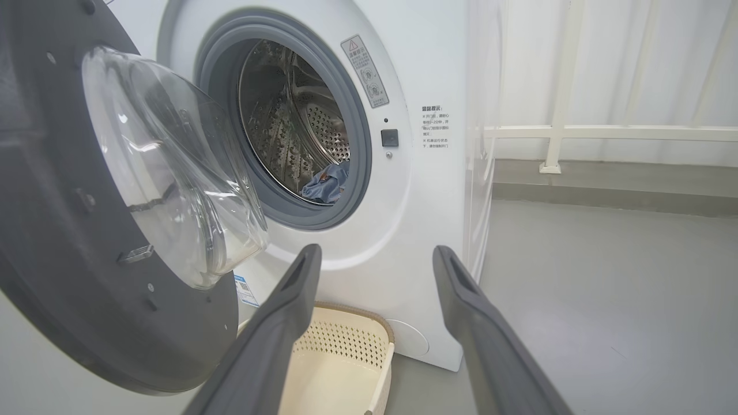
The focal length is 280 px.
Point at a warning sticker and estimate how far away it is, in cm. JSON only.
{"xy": [354, 49], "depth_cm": 31.7}
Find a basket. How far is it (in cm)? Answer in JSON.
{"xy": [339, 372], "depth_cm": 55.8}
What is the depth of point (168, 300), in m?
0.215
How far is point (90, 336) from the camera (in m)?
0.160
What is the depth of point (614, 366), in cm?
48.3
